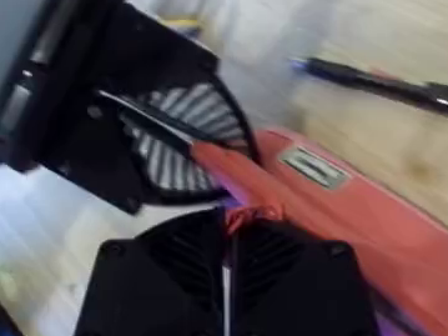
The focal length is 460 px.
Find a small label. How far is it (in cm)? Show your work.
Location: (315, 168)
Endpoints: (286, 150), (342, 184)
Apparent size = sqrt((342 - 286)^2 + (184 - 150)^2) = 66 px
Real size ≈ 3.7 cm
Distance = focal length * real size / apparent size = 460 * 3.7 / 66 = 25.8 cm
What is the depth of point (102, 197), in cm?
22.3
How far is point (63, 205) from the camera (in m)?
0.390
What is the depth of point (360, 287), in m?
0.134
